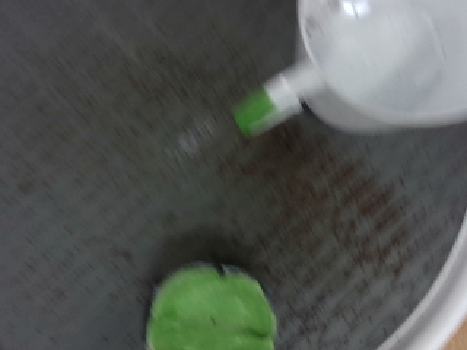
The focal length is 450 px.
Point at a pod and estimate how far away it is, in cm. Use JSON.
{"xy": [212, 314], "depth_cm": 18.0}
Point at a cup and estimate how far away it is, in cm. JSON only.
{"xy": [372, 59], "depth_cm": 20.3}
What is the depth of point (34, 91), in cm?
21.7
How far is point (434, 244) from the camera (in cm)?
21.1
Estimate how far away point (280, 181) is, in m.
0.215
